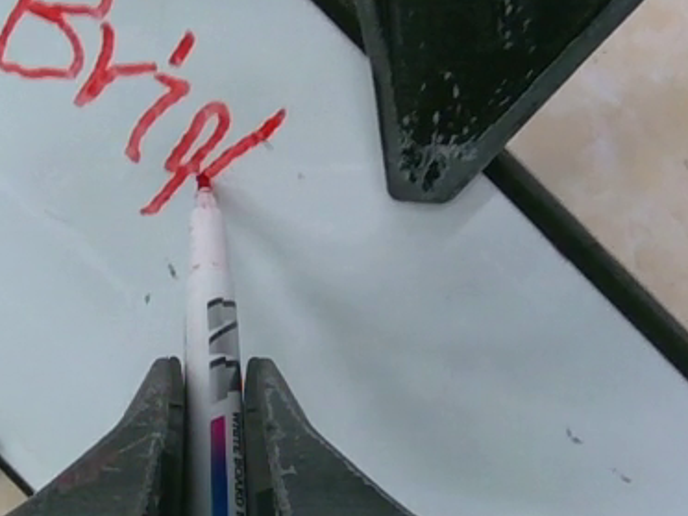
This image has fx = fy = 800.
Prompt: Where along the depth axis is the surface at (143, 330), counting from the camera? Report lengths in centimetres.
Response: 21.3 centimetres

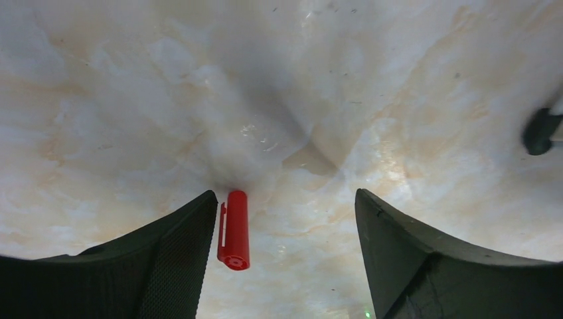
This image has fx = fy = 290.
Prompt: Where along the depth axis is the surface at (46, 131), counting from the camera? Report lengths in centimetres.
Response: 12.1 centimetres

